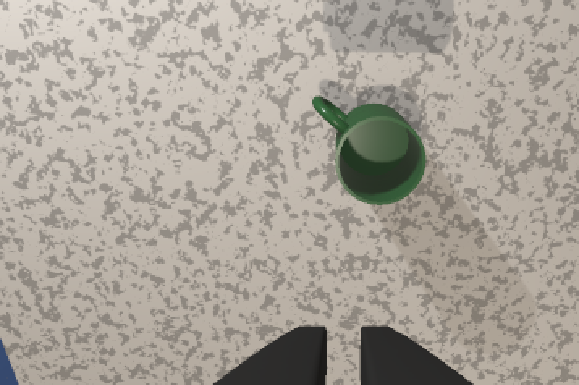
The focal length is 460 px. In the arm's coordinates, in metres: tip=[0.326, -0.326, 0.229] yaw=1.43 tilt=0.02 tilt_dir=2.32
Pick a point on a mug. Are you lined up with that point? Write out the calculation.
Mug: pixel (374, 151)
Going straight down, the gripper lands at: (340, 132)
Gap right in the picture ≈ 0.036 m
Gap up in the picture ≈ -0.031 m
Picture right, in the arm's axes = (cos(yaw), sin(yaw)) = (cos(1.43), sin(1.43)) = (0.140, 0.990)
Picture up, in the arm's axes = (-sin(yaw), cos(yaw)) = (-0.990, 0.140)
Move = gap right × picture right + gap up × picture up = 0.036 × (0.140, 0.990) + (-0.031) × (-0.990, 0.140) = (0.036, 0.031) m
Goal = tip + move = (0.326, -0.326) + (0.036, 0.031) = (0.362, -0.295) m
Distance to move = √(0.036² + 0.031²) = 0.048 m
Lined up (within 0.02 m)? 0.048 ≥ 0.02, so no
